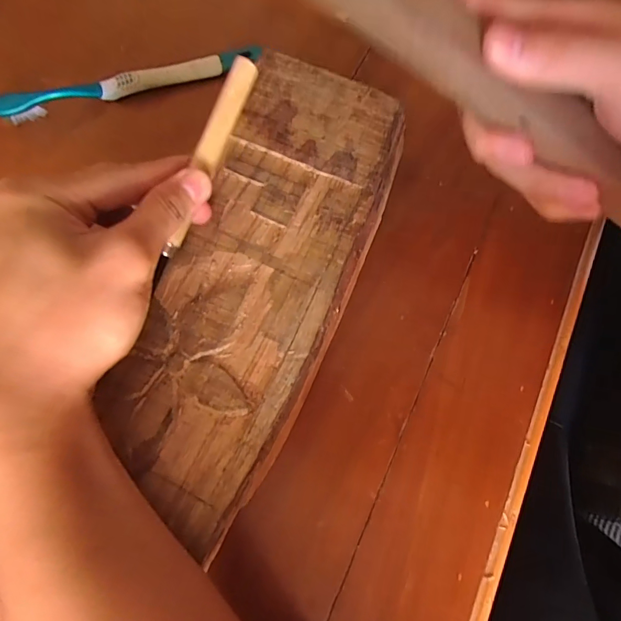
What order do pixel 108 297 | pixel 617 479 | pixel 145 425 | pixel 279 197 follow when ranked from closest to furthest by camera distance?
pixel 108 297
pixel 145 425
pixel 279 197
pixel 617 479

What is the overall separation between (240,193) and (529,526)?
329 millimetres

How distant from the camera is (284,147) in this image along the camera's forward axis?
24.1cm

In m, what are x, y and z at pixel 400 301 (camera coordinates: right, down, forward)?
(0.057, -0.006, 0.256)

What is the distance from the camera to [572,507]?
1.044ft

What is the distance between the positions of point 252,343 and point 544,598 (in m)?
0.282

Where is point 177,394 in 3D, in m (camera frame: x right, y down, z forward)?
(-0.065, 0.041, 0.197)

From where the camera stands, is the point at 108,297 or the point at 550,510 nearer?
the point at 108,297

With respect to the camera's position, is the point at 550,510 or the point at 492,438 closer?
the point at 492,438

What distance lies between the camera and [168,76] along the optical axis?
0.962ft

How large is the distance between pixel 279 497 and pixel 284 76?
0.253 m

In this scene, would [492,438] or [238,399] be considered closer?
[238,399]

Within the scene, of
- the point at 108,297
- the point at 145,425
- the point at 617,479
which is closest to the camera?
the point at 108,297

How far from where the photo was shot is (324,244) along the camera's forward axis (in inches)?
8.78

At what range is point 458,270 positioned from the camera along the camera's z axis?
0.265 m

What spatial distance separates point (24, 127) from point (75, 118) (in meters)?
0.034

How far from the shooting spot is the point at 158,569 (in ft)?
0.471

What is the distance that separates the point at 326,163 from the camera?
238 mm

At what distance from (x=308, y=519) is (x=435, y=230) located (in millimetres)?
194

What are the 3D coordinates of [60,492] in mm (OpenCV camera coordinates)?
(-80, 59, 130)

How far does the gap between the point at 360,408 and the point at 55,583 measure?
158 mm

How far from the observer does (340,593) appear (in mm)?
208

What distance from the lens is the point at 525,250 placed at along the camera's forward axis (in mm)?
272
